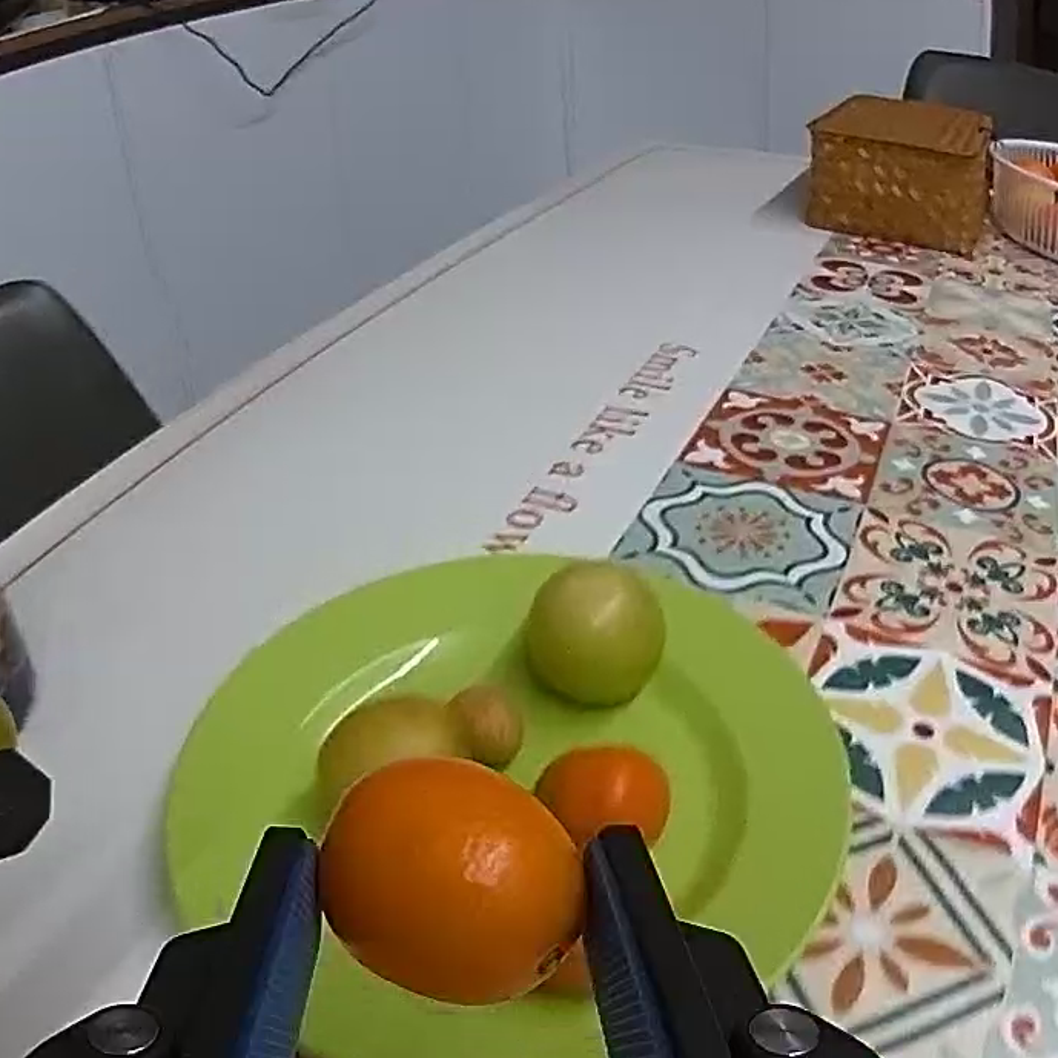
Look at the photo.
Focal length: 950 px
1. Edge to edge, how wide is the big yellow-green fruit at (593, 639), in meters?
My estimate is 0.047 meters.
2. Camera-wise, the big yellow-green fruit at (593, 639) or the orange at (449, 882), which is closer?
It's the orange.
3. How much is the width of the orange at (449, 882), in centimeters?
Maybe 3.1 centimeters.
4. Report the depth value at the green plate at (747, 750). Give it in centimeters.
29.9 centimeters, roughly.
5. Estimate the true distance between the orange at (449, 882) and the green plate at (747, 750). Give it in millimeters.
Close to 222 millimeters.
